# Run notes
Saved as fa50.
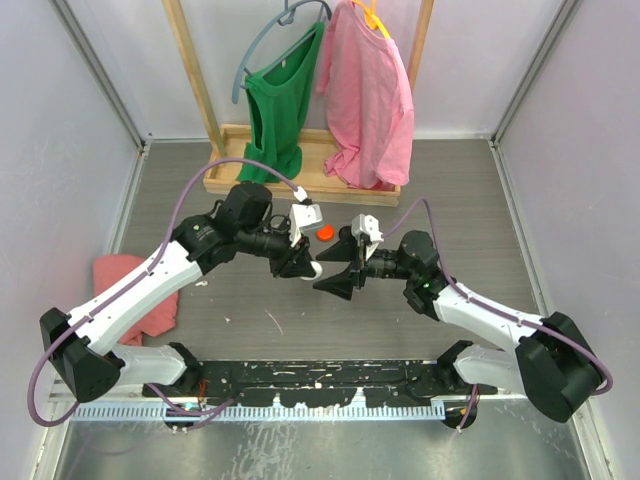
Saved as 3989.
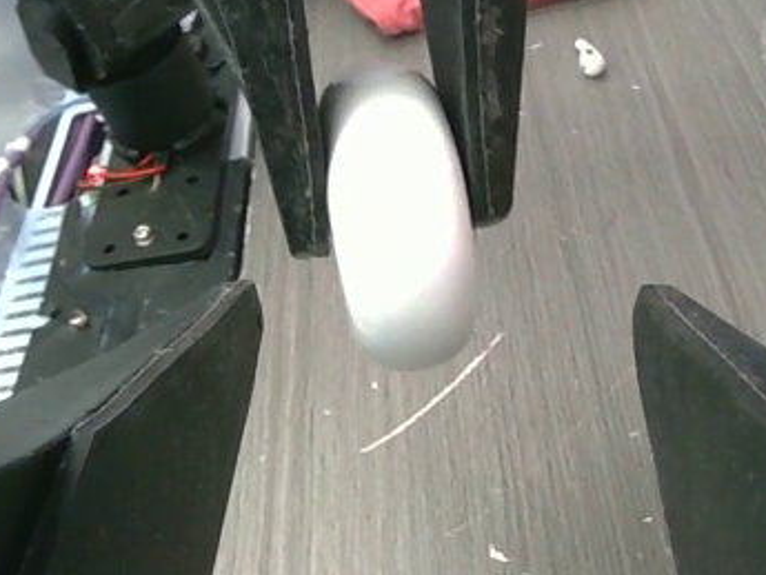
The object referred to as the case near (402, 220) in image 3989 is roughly 5cm long.
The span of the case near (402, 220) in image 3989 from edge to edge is 2cm.
